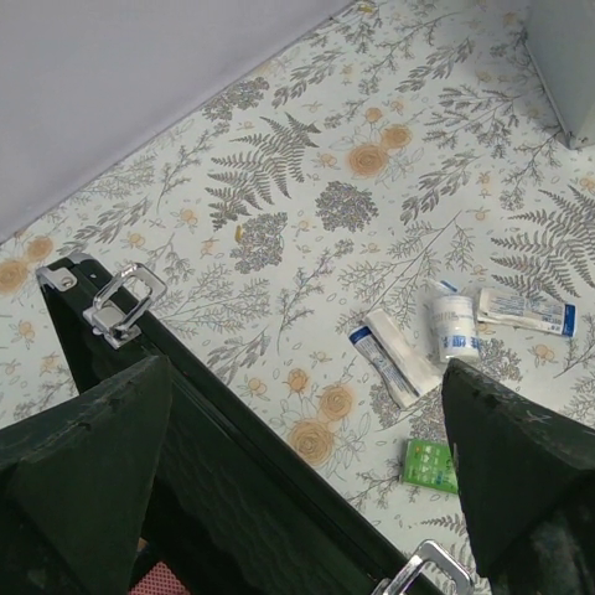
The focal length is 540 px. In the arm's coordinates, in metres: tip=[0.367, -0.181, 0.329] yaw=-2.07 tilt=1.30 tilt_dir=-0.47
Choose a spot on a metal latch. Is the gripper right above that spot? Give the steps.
Metal latch: at (429, 552)
Going straight down, the gripper lands at: (351, 482)
Offset right in the image ≈ 0.039 m
Offset up in the image ≈ -0.048 m
Image right, in the arm's axes = (cos(yaw), sin(yaw)) = (cos(-2.07), sin(-2.07)) = (-0.479, -0.878)
Image up, in the arm's axes = (-sin(yaw), cos(yaw)) = (0.878, -0.479)
Move = offset right × image right + offset up × image up = 0.039 × (-0.479, -0.878) + (-0.048) × (0.878, -0.479) = (-0.061, -0.011) m
New position = tip + move = (0.367, -0.181) + (-0.061, -0.011) = (0.306, -0.192) m
Length of the move = √((-0.061)² + (-0.011)²) = 0.062 m
Lined up (within 0.02 m)? 0.062 ≥ 0.02, so no
